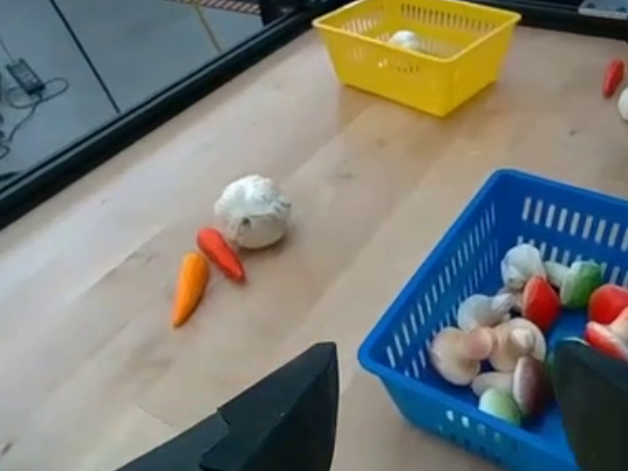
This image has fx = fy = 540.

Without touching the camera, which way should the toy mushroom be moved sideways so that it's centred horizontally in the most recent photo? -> left
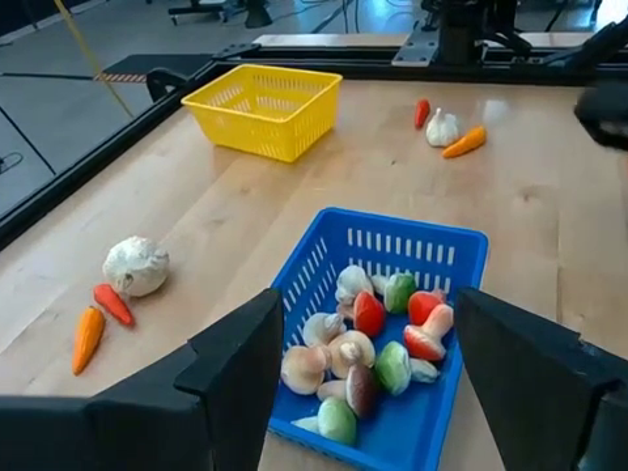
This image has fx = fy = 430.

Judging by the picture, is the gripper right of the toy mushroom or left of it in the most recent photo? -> left
